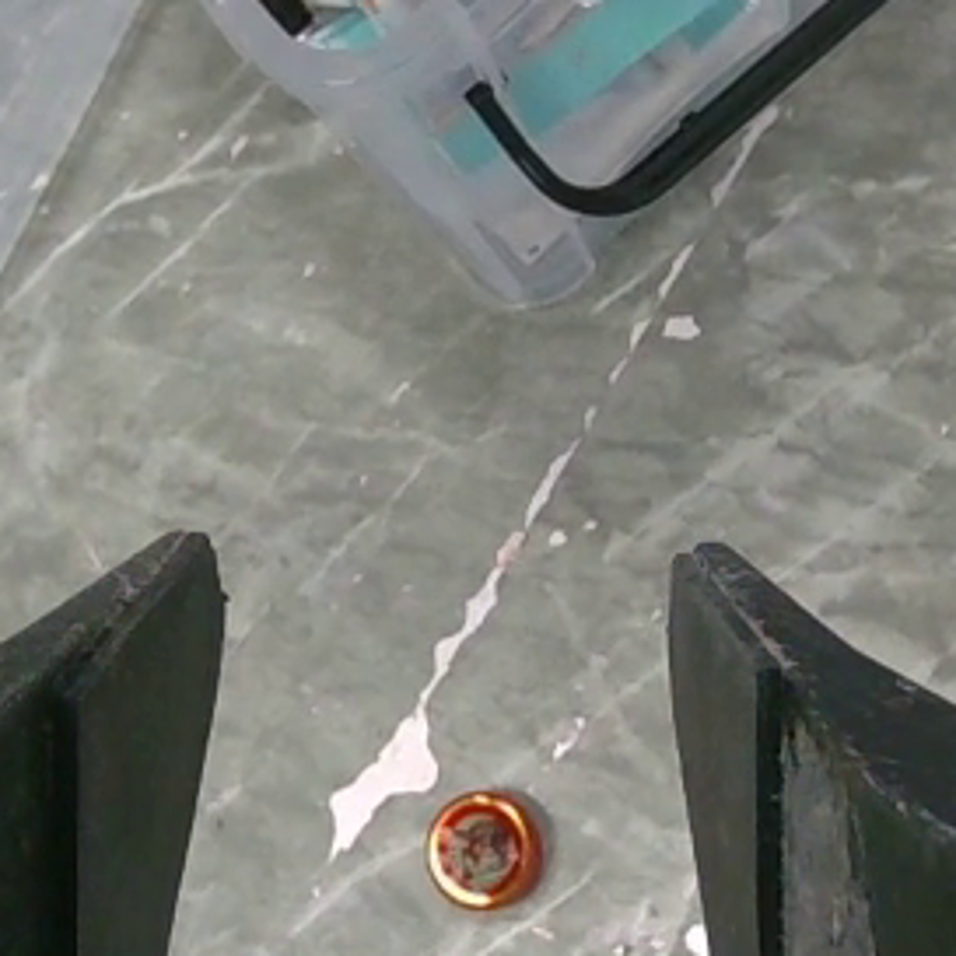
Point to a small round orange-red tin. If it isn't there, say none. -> (485,849)
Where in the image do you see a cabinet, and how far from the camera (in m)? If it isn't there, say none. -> none
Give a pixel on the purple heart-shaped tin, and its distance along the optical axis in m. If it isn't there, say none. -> none
